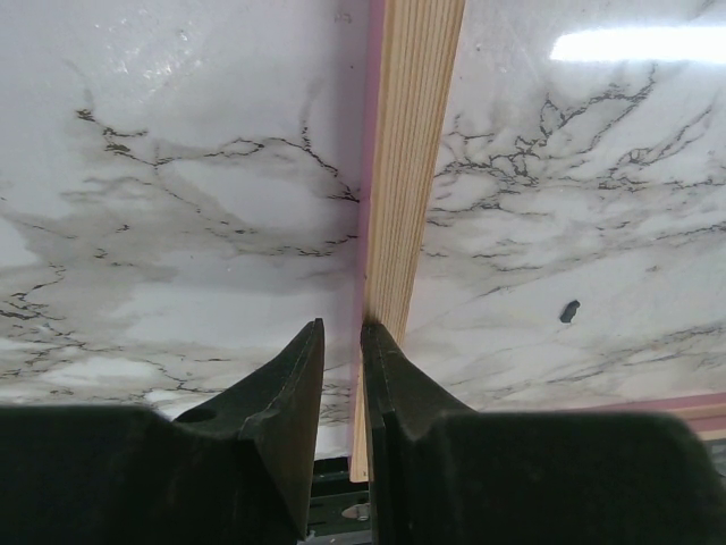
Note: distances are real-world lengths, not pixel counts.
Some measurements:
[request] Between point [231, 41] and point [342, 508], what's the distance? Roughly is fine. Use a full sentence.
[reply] Measured point to point, point [231, 41] and point [342, 508] are 12 inches apart.
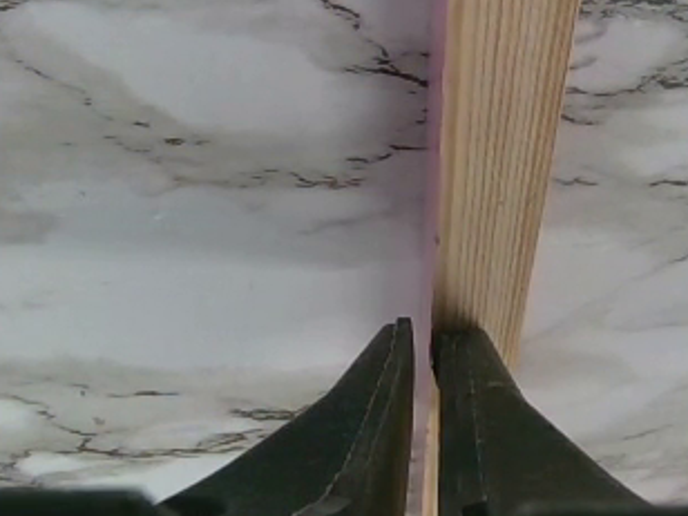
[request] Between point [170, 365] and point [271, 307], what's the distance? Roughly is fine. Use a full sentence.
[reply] Measured point to point, point [170, 365] and point [271, 307] are 1 inch apart.
